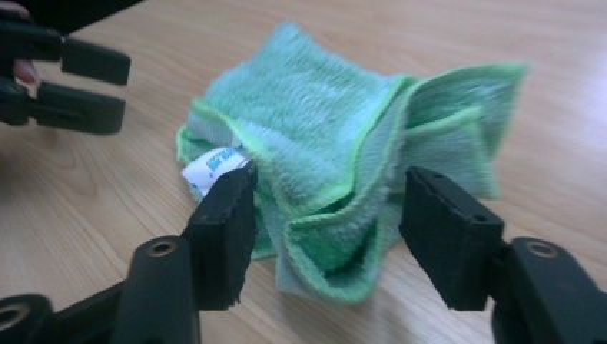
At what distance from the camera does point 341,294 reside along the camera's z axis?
0.422ft

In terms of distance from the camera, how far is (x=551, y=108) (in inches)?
7.87

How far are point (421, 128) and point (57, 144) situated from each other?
27.0cm

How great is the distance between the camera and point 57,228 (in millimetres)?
186

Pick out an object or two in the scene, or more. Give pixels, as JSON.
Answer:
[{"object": "white label", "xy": [211, 166]}, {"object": "cloth", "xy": [315, 122]}]

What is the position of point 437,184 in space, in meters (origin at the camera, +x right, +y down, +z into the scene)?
(0.037, 0.004, 0.087)

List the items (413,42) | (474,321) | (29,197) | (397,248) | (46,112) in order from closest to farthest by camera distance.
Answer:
(474,321), (397,248), (46,112), (29,197), (413,42)

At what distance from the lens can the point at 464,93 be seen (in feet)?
0.388

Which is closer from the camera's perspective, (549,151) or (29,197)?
(549,151)

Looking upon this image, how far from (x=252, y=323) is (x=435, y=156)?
0.106 metres

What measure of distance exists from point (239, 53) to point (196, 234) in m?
0.273

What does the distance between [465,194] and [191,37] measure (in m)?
0.352

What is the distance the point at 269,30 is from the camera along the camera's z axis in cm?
33.2

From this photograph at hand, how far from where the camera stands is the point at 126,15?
0.432 m

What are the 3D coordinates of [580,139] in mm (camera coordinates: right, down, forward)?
(162, -19, 180)

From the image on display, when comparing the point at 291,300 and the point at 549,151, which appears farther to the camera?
the point at 549,151

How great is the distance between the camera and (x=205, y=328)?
13.6 centimetres

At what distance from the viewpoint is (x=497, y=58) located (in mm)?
245
